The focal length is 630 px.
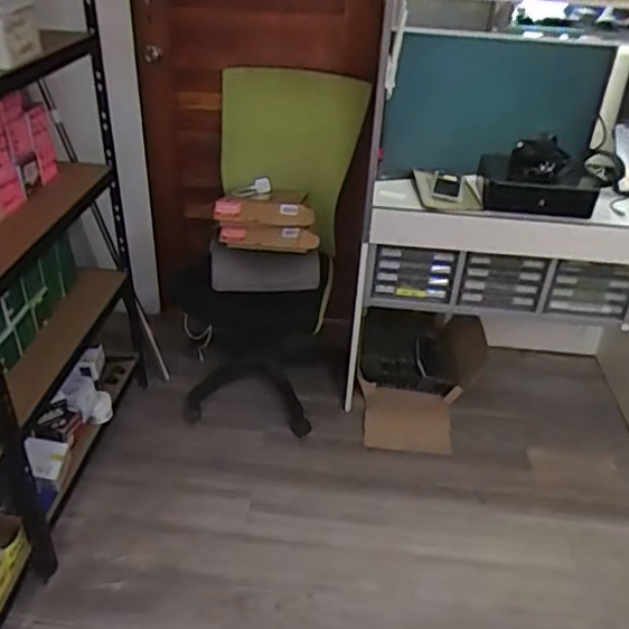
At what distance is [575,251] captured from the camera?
70.82 inches

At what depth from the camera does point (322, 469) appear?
1.861 meters

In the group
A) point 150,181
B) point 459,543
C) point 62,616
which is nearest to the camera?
point 62,616

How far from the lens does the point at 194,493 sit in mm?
1719

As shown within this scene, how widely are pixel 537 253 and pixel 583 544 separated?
2.641ft

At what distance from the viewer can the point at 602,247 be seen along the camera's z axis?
176.5 cm

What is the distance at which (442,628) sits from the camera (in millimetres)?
1497

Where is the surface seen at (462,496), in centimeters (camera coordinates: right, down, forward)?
(42.8, 52.5, 182.8)

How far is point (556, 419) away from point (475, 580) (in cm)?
74.3

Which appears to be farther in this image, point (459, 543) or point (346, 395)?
point (346, 395)

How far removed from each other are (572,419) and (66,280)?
166.7 centimetres

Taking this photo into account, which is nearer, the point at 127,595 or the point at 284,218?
the point at 127,595

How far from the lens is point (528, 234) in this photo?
5.751ft

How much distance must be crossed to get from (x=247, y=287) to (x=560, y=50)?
43.37 inches

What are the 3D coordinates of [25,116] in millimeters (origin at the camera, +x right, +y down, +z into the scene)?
(-565, -386, 1239)

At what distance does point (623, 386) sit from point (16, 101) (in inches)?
75.62

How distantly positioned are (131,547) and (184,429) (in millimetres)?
377

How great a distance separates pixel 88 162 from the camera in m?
1.485

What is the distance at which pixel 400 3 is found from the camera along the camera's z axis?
1.430 meters

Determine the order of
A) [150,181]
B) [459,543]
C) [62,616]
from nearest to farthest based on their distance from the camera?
[62,616] < [459,543] < [150,181]

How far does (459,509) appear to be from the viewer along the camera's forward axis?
178.9 cm

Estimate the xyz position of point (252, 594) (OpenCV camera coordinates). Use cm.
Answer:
(-15.0, 67.8, 153.3)

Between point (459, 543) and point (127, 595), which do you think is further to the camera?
point (459, 543)
